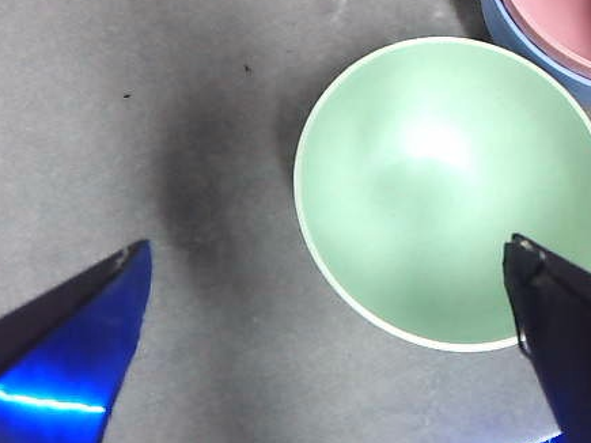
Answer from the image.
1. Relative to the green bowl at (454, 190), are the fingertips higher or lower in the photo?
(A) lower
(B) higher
(A) lower
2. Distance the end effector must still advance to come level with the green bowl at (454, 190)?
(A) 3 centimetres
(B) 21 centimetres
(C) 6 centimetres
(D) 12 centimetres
(B) 21 centimetres
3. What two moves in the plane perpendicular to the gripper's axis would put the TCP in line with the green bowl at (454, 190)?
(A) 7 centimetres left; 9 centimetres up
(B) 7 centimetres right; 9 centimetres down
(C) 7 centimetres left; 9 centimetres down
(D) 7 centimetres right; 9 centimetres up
(B) 7 centimetres right; 9 centimetres down
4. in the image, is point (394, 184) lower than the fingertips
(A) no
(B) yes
(A) no
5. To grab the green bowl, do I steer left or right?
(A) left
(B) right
(B) right
